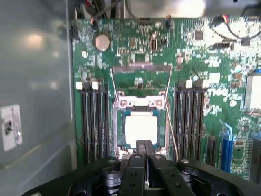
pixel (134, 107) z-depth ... 21 cm
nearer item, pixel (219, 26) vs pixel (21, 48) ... pixel (21, 48)
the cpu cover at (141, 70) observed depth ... 21 cm
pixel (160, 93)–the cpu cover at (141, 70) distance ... 4 cm
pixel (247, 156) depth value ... 22 cm
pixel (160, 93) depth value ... 21 cm
